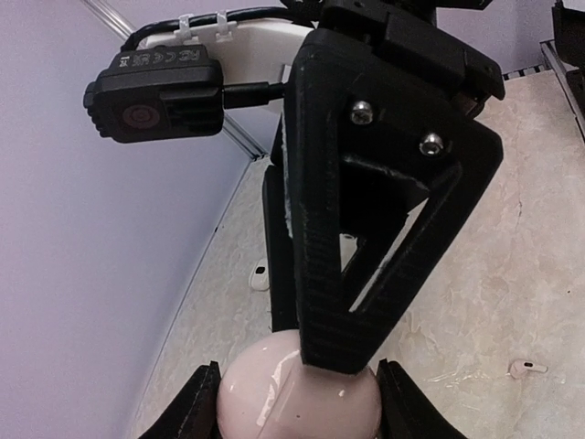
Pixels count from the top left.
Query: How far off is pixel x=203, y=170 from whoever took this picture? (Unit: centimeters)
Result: In camera coordinates, pixel x=203, y=170 has a depth of 76.6 cm.
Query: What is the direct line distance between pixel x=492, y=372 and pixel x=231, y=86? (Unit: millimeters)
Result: In the real scene, pixel x=492, y=372 and pixel x=231, y=86 are separated by 290 mm, point to point.
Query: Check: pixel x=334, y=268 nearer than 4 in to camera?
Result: yes
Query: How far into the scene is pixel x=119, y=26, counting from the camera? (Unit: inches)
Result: Pixel x=119, y=26 is at a depth of 23.7 in.
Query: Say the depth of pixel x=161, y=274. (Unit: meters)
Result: Seen from the camera, pixel x=161, y=274 lies at a depth of 0.655 m.
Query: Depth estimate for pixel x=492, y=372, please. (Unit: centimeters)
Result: Seen from the camera, pixel x=492, y=372 lies at a depth of 22.3 cm.
